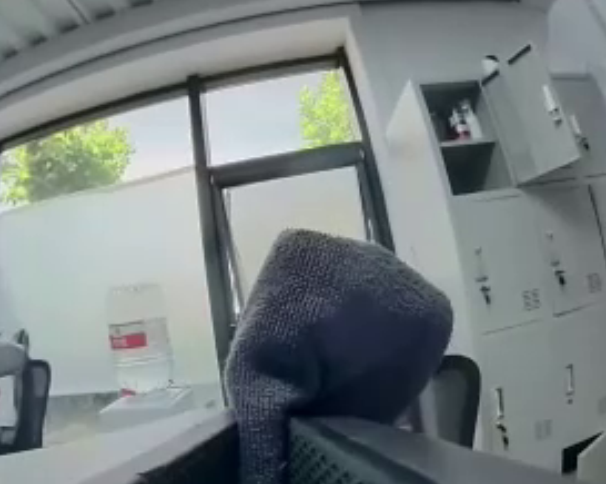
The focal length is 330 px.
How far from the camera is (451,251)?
114.2cm

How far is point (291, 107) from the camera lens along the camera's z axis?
2.11 m

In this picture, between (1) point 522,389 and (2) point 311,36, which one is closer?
(1) point 522,389

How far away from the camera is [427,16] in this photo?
1840 mm

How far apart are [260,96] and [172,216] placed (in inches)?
38.74

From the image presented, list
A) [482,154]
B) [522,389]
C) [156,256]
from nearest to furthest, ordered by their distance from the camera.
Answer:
[522,389], [482,154], [156,256]

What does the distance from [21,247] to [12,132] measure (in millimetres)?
930

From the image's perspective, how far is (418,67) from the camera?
1.75 meters

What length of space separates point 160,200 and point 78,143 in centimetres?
84.0

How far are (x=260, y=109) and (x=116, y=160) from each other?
102.4cm

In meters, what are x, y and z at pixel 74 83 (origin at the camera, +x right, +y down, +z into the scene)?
(-1.433, -1.025, 1.739)

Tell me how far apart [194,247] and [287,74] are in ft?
4.26

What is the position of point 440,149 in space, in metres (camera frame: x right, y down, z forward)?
(0.534, -0.352, 1.250)

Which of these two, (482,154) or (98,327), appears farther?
(98,327)

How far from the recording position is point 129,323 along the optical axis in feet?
4.04

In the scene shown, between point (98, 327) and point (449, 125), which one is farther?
point (98, 327)

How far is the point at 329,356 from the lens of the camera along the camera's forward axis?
0.329 feet

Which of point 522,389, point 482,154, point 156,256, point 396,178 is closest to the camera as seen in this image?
point 522,389

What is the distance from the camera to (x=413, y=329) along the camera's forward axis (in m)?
0.11

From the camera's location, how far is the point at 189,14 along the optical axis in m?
1.67

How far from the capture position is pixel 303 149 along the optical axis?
196.9 centimetres

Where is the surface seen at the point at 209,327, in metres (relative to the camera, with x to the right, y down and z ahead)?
(-0.523, 0.489, 1.831)

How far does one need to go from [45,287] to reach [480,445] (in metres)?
2.50
